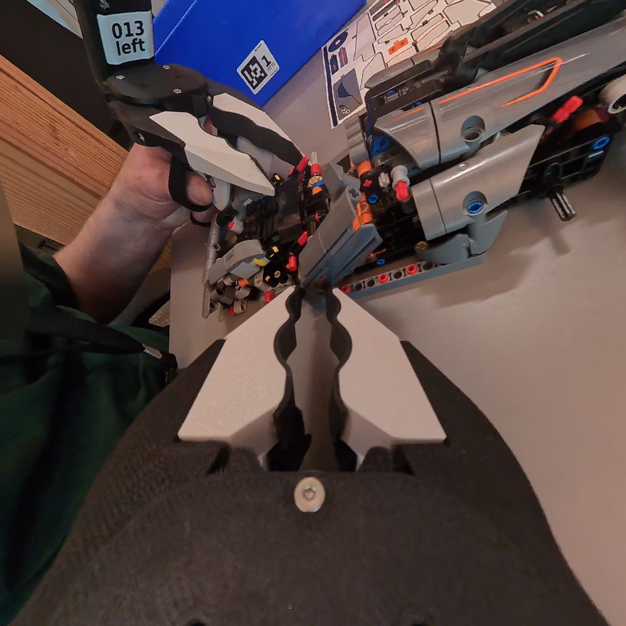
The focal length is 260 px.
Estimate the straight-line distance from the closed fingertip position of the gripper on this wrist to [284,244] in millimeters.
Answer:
37

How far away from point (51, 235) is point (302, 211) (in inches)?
23.93

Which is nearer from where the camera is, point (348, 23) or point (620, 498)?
point (620, 498)

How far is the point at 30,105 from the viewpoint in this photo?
41.4 centimetres

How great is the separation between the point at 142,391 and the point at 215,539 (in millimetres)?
230

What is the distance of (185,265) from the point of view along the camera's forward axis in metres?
0.302

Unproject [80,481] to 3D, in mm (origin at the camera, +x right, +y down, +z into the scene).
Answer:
(-149, 108, 168)

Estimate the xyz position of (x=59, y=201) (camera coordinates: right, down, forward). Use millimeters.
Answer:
(-442, -194, 459)

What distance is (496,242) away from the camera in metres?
0.134

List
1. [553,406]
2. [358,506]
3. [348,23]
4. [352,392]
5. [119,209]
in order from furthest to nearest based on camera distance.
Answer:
[348,23]
[119,209]
[553,406]
[352,392]
[358,506]

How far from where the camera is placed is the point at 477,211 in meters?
0.106

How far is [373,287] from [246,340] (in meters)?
0.088

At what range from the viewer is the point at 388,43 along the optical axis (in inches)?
9.28

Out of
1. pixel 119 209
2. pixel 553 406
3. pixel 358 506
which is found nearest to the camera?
pixel 358 506

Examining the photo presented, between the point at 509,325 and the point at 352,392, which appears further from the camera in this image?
the point at 509,325

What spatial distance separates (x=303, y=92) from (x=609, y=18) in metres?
0.271

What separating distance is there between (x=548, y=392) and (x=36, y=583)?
270 millimetres

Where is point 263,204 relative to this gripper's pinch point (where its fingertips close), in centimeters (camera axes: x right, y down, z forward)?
(-3.6, -6.2, 3.4)

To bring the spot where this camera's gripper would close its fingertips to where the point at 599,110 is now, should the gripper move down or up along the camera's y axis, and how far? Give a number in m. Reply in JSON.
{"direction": "up", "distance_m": 0.061}

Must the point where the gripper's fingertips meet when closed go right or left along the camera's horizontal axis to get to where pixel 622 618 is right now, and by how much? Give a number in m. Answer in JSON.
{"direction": "right", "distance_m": 0.093}

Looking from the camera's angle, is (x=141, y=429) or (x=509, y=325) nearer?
(x=141, y=429)

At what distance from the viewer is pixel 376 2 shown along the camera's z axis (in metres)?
0.271

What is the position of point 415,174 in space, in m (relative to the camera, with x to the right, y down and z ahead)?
(0.045, -0.061, 0.116)

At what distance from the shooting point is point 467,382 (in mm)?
121

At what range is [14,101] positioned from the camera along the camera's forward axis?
39.6cm

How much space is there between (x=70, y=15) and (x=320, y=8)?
16.749 feet

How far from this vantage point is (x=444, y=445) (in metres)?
0.062
